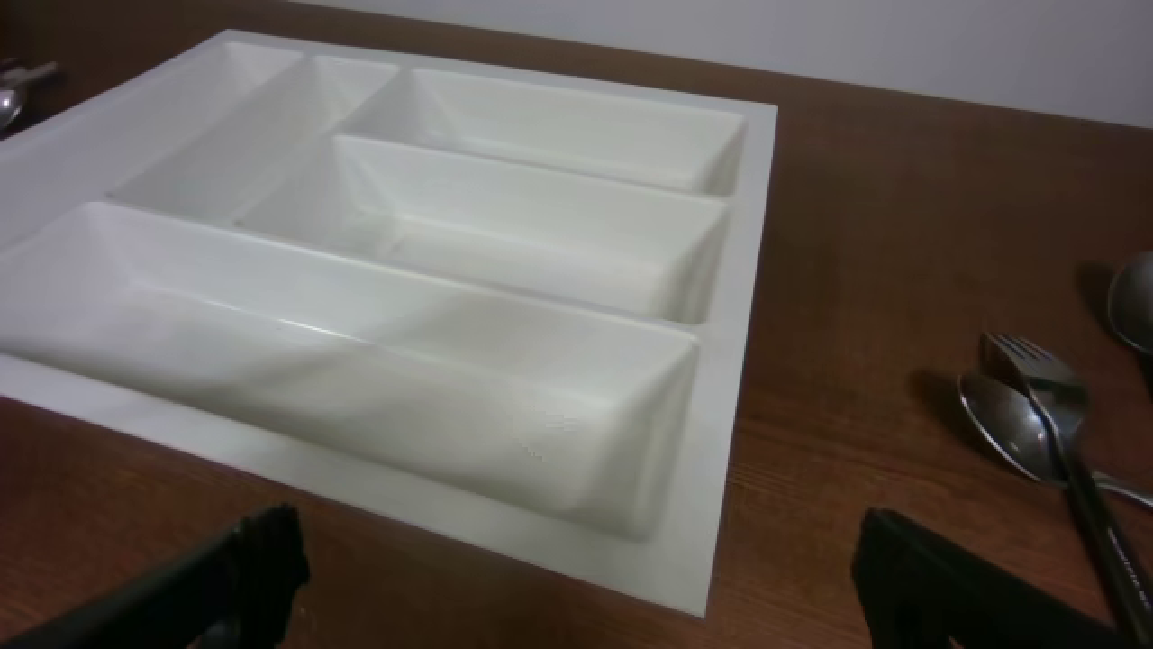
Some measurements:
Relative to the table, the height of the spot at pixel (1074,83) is 2.7cm.
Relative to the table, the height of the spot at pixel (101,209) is 4.5cm.
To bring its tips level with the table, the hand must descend 13.3cm.
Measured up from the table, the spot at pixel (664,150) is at 2.0cm.
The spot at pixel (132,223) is 4.0cm above the table.
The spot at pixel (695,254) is 2.0cm above the table.
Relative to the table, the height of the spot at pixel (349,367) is 0.0cm.
